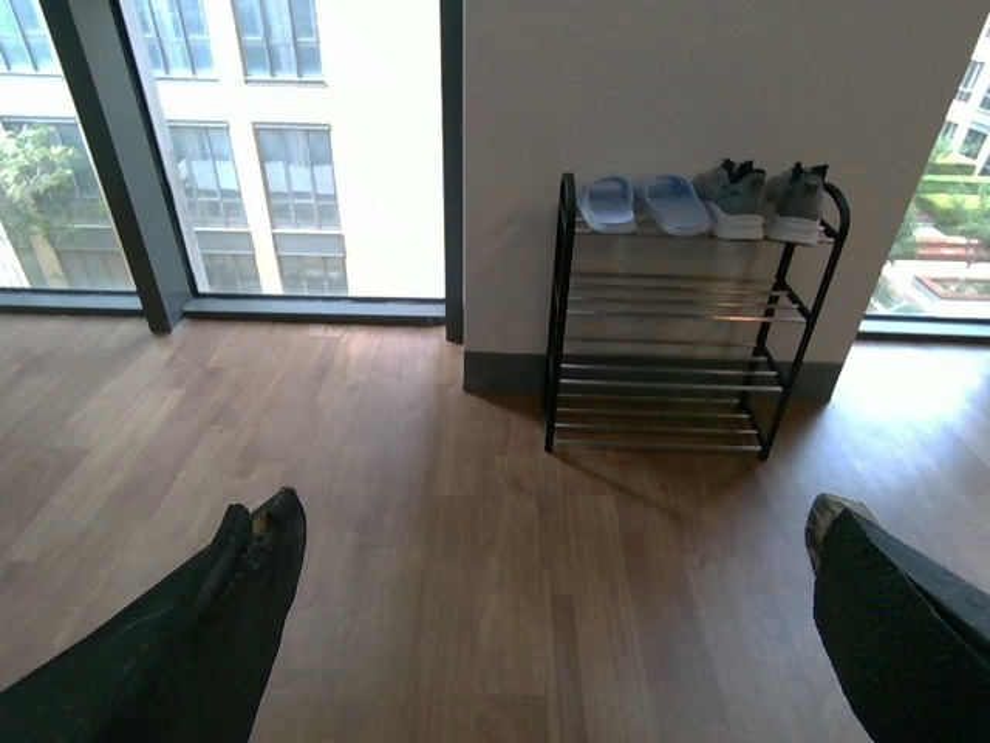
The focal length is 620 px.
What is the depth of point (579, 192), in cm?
115.5
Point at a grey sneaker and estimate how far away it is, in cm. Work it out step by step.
Pixel: (730, 189)
Endpoints: (701, 199), (760, 199)
Apparent span = 760 - 701 = 59 px
True span ≈ 9.6 cm
Distance from the camera = focal length · true span / apparent span = 620 · 9.6 / 59 = 100.9 cm
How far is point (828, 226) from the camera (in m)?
1.113
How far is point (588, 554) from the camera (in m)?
1.009
